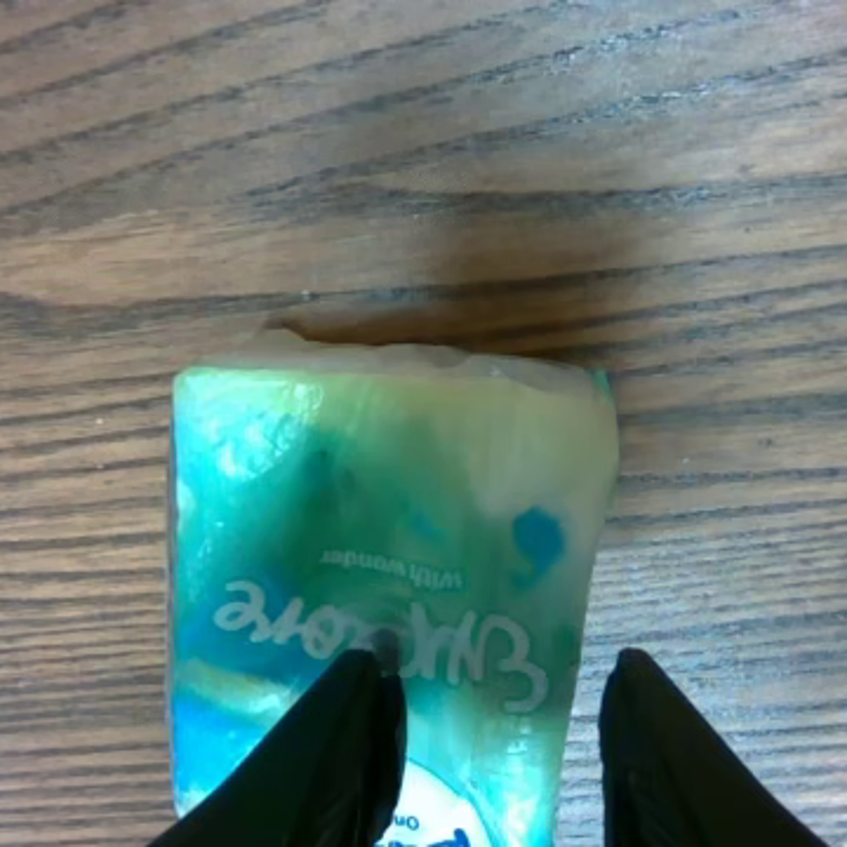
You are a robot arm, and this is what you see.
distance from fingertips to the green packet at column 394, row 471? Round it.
3 centimeters
